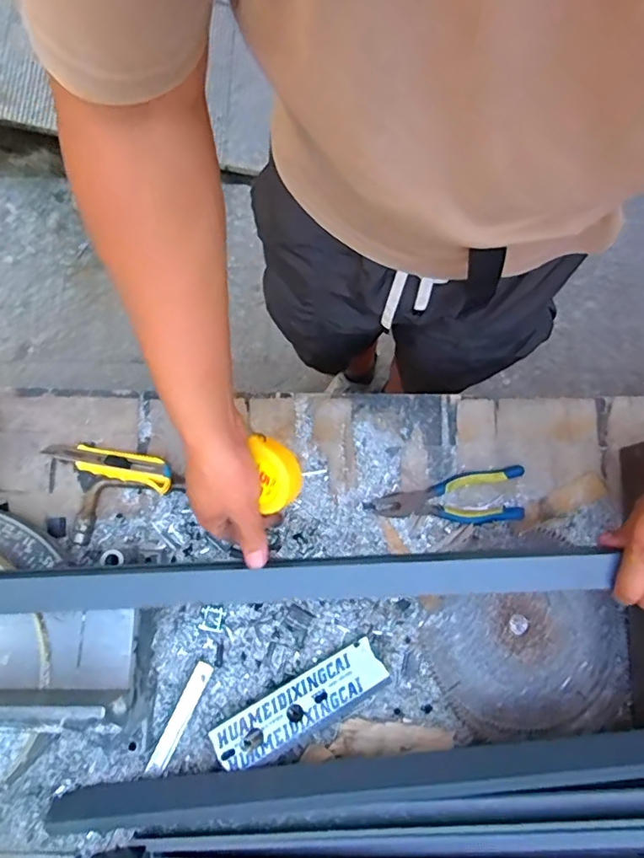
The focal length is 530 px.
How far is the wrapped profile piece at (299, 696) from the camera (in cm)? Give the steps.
Opposite edges: (218, 760), (379, 660)
Physical size across the view ≈ 21.8 cm
Size in pixels = √((379 - 218)² + (760 - 660)²) = 190 px
Depth = focal length · physical size / size in pixels = 530 · 21.8 / 190 = 60.8 cm
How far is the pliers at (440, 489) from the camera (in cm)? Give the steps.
Opposite edges: (365, 507), (524, 469)
Physical size across the view ≈ 20.8 cm
Size in pixels = √((524 - 365)² + (507 - 469)²) = 163 px
Depth = focal length · physical size / size in pixels = 530 · 20.8 / 163 = 67.6 cm
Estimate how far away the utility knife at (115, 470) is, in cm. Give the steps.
Opposite edges: (41, 450), (172, 486)
Physical size across the view ≈ 16.9 cm
Size in pixels = √((172 - 41)² + (486 - 450)²) = 136 px
Depth = focal length · physical size / size in pixels = 530 · 16.9 / 136 = 65.9 cm
